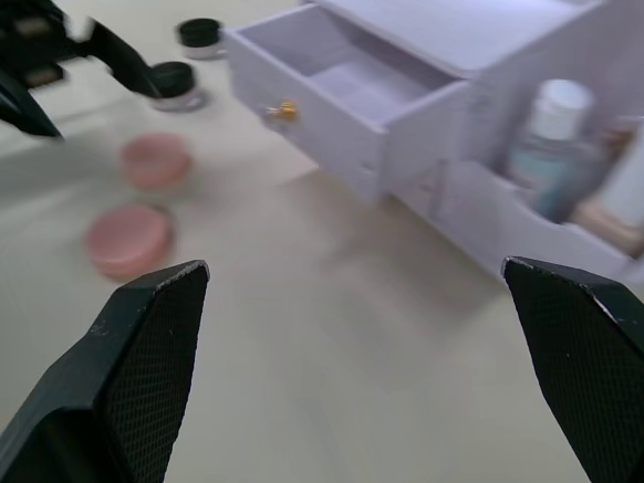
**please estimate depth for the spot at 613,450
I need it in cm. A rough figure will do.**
It's about 7 centimetres away.

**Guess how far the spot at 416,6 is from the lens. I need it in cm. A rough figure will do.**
About 28 centimetres from the camera.

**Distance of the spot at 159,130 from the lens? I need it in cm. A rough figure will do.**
It's roughly 41 centimetres from the lens.

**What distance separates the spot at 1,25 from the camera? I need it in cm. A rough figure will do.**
Estimated at 26 centimetres.

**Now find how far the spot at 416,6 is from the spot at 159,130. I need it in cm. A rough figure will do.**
My estimate is 25 centimetres.

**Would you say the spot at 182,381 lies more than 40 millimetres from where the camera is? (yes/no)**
yes

